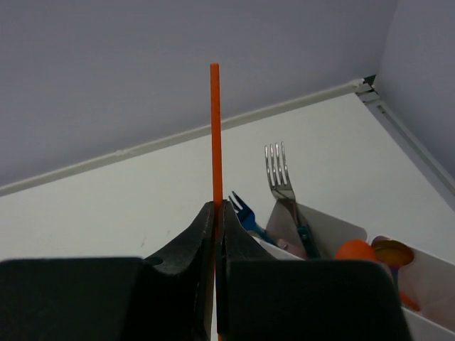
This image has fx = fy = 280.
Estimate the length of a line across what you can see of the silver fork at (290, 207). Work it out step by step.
Real span ~ 11.6 cm
Opposite edges: (270, 145), (302, 243)
Span in the image = sqrt((302 - 270)**2 + (243 - 145)**2) = 103 px
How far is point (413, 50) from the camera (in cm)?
46.5
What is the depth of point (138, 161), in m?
0.545
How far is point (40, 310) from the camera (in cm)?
3.1
